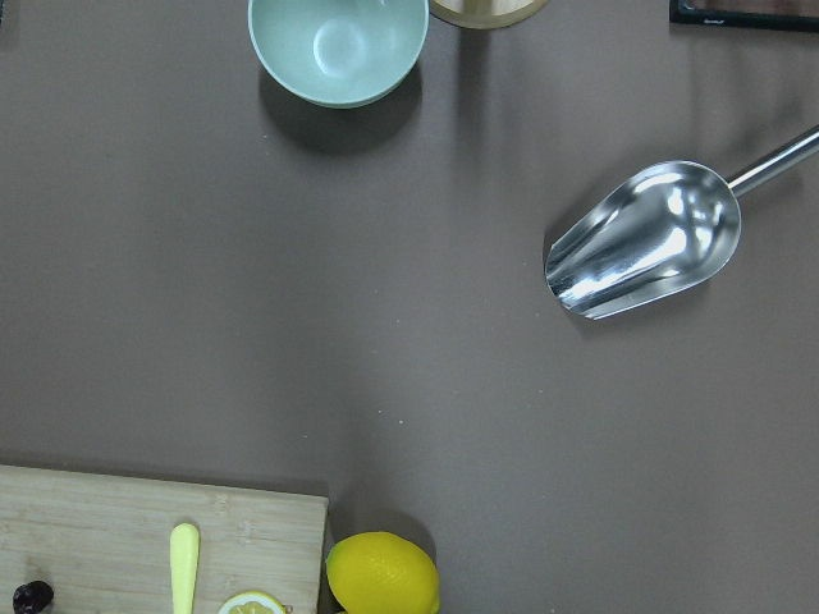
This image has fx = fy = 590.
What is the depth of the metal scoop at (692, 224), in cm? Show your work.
Real size ≈ 9.4 cm
Endpoints: (662, 162), (716, 271)
Apparent size = √((716 - 662)² + (271 - 162)²) = 122 px
Distance = focal length × real size / apparent size = 590 × 9.4 / 122 = 45.5 cm
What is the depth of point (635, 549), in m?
0.484
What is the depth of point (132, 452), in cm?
48.7
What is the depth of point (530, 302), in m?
0.490
